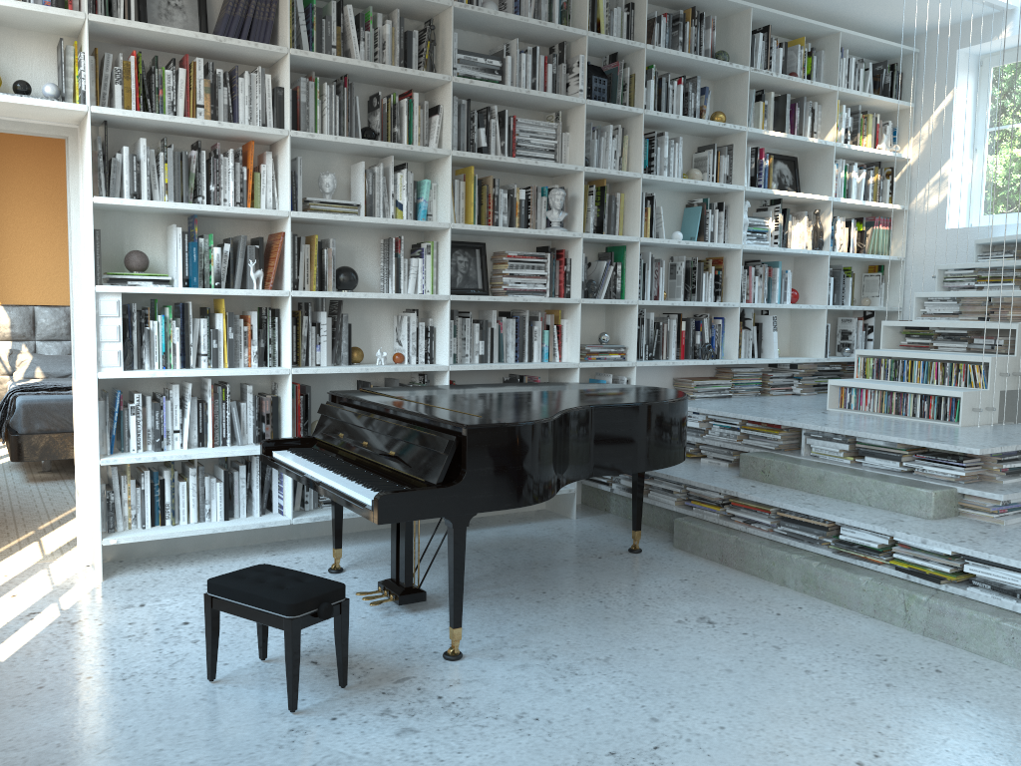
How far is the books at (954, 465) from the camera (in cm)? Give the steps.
Opposite edges: (914, 464), (982, 464)
Actual span ≈ 31.4 cm
Apparent span = 982 - 914 = 68 px
Focal length ≈ 880 px
Depth = focal length · actual span / apparent span = 880 · 31.4 / 68 = 406.4 cm
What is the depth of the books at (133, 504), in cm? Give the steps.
Opposite edges: (133, 478), (134, 529)
Actual span ≈ 23.2 cm
Apparent span = √((134 - 133)² + (529 - 478)²) = 51 px
Depth = focal length · actual span / apparent span = 880 · 23.2 / 51 = 400.3 cm
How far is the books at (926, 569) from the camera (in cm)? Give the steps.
Opposite edges: (890, 563), (971, 576)
Actual span ≈ 32.5 cm
Apparent span = √((971 - 890)² + (576 - 563)²) = 82 px
Depth = focal length · actual span / apparent span = 880 · 32.5 / 82 = 348.8 cm
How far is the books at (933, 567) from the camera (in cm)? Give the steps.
Opposite edges: (897, 560), (960, 571)
Actual span ≈ 25.7 cm
Apparent span = √((960 - 897)² + (571 - 560)²) = 64 px
Depth = focal length · actual span / apparent span = 880 · 25.7 / 64 = 353.4 cm
